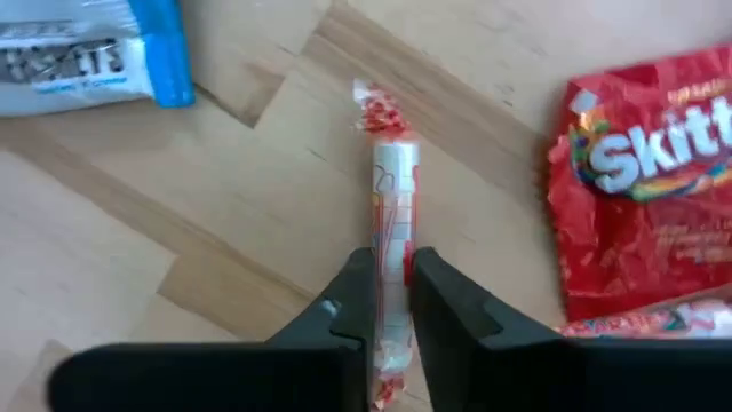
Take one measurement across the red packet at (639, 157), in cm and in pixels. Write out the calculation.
Physical size: about 6.6 cm
Edges: (639, 64), (639, 306)
Size in the image = 306 - 64 = 242 px
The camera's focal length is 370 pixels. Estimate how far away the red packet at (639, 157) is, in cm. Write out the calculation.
Depth = focal length * physical size / size in the image = 370 * 6.6 / 242 = 10.1 cm
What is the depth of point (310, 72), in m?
0.103
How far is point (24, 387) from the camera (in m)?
0.115
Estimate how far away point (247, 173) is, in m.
0.107
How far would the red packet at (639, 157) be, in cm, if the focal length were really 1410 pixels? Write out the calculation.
Depth = focal length * physical size / size in the image = 1410 * 6.6 / 242 = 38.5 cm
